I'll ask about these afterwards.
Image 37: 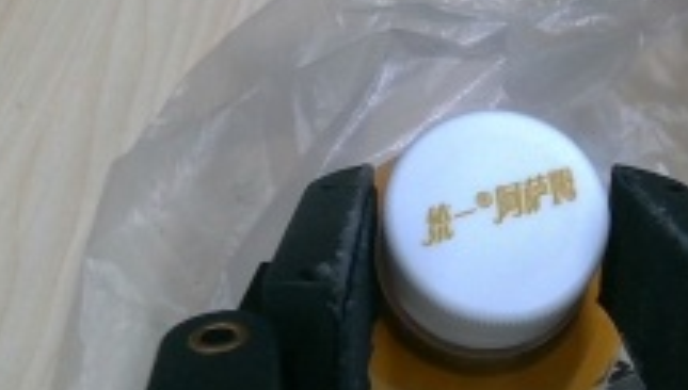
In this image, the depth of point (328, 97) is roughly 18.7 cm.
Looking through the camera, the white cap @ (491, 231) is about 8.9 cm away.
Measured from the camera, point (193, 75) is 25.1 cm away.
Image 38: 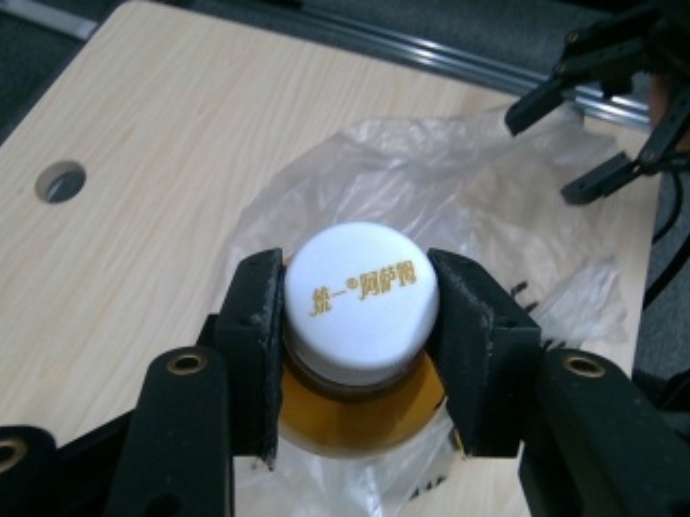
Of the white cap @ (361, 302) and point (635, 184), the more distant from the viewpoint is point (635, 184).
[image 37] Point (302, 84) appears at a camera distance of 19.2 cm.
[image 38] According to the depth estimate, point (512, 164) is 42.7 cm from the camera.
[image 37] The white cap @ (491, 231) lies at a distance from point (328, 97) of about 10.6 cm.
